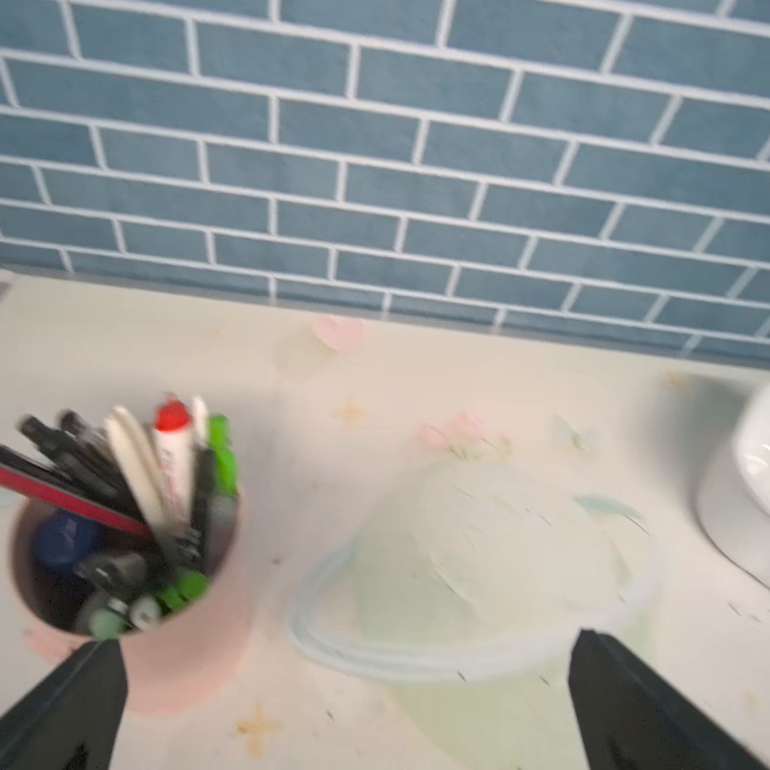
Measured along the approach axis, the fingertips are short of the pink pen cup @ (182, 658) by 7 centimeters.
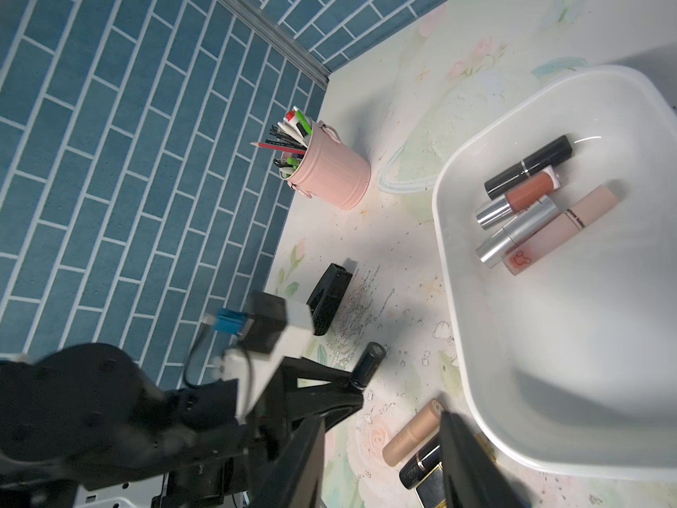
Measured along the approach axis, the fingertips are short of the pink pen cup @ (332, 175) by 39 centimeters.
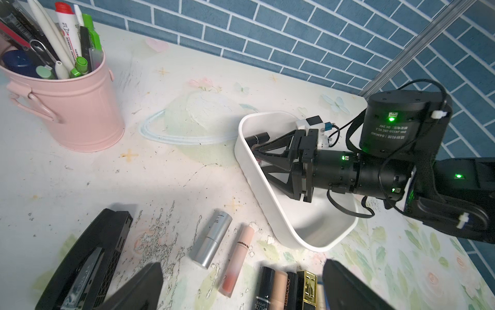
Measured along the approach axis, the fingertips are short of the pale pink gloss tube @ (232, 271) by 9 centimeters.
